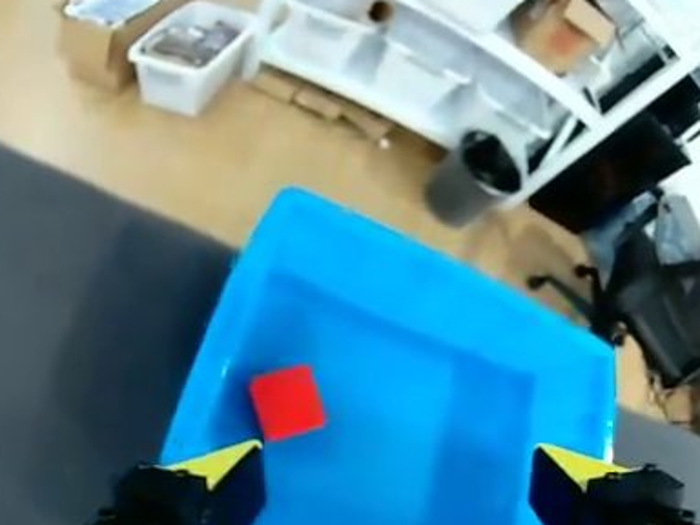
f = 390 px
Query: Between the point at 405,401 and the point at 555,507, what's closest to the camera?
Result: The point at 555,507
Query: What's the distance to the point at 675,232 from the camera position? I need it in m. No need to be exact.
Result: Around 1.19 metres
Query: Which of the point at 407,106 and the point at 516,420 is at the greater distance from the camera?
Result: The point at 407,106
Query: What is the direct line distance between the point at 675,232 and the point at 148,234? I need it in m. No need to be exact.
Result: Around 1.78 metres
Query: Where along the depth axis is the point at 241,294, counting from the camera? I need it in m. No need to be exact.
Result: Around 0.14 metres
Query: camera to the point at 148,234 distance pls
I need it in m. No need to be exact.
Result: Around 0.21 metres
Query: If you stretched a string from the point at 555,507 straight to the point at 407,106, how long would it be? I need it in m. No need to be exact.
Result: Around 1.30 metres
